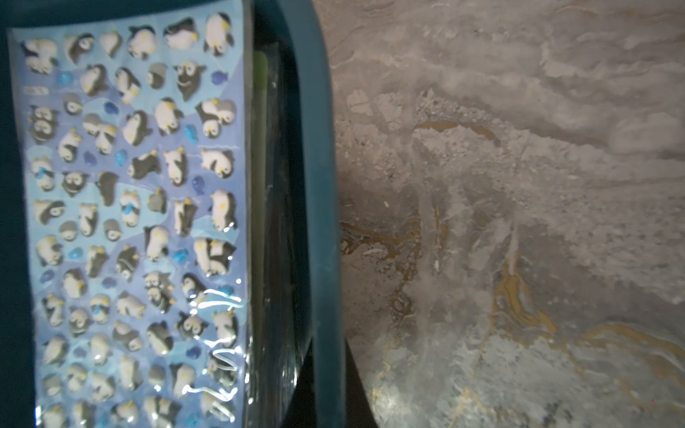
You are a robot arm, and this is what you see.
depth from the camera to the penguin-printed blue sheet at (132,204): 81mm.
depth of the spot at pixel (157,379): 88mm.
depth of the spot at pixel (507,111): 123mm.
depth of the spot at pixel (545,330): 118mm.
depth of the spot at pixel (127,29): 77mm.
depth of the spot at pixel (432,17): 131mm.
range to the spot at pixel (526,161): 121mm.
